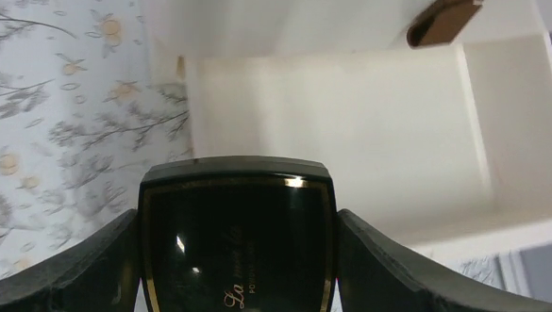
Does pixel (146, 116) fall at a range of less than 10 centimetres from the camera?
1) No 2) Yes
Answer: 1
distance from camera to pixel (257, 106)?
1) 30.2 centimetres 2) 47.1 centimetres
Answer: 1
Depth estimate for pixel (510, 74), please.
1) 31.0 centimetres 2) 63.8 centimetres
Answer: 1
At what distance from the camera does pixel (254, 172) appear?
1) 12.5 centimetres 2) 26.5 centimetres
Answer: 1
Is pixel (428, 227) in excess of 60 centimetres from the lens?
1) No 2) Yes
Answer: 1
